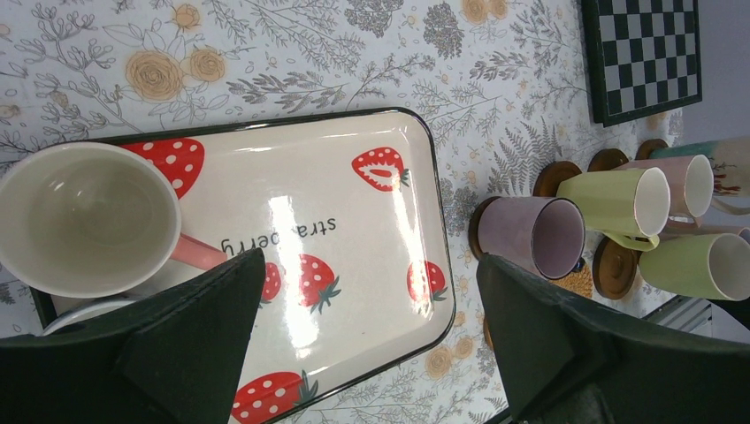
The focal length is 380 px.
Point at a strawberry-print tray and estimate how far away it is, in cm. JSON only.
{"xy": [310, 189], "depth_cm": 36.3}
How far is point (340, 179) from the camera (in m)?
0.376
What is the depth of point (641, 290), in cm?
67.5
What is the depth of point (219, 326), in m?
0.106
